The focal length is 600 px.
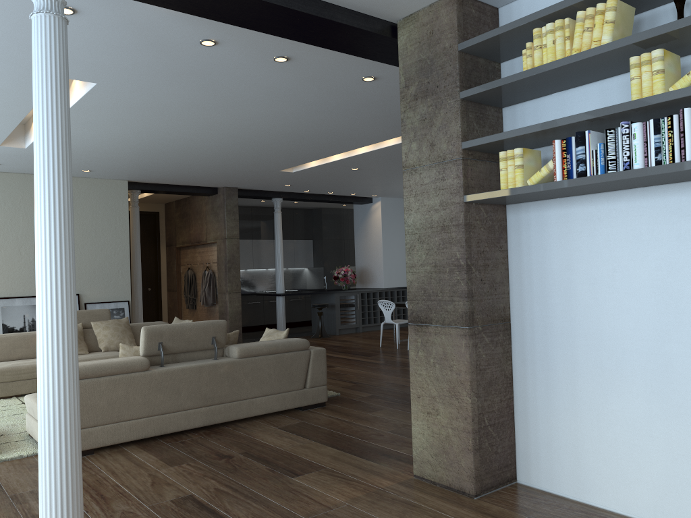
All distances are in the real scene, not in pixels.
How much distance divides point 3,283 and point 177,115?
4.68 meters

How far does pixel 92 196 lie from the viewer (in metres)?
9.65

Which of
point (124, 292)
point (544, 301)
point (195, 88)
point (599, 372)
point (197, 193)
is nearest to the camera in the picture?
point (599, 372)

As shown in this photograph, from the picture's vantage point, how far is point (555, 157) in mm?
3103

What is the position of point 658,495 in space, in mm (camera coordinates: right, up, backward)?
(1604, -1213, -3068)

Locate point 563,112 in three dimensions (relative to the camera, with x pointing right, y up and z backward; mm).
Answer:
(1261, 848, -3456)

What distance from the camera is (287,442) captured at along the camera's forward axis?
189 inches

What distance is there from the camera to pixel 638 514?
3152mm

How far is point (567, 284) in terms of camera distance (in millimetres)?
3456

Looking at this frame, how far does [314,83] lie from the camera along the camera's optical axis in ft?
17.1

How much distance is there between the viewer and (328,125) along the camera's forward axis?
264 inches

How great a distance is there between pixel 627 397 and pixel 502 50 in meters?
2.10

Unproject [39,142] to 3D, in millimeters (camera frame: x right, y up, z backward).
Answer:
(-1411, 537, -2759)

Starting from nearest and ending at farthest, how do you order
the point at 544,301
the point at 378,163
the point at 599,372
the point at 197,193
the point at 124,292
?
the point at 599,372 → the point at 544,301 → the point at 378,163 → the point at 124,292 → the point at 197,193

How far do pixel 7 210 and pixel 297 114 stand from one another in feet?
17.5

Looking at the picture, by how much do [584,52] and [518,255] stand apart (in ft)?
4.17

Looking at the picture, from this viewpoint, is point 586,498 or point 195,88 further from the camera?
point 195,88

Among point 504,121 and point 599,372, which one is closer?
point 599,372

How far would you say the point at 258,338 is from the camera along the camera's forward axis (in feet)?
41.3

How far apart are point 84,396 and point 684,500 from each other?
4.04 metres

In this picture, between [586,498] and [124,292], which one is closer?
[586,498]

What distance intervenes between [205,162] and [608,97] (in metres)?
6.48

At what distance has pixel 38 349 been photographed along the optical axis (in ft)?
9.04
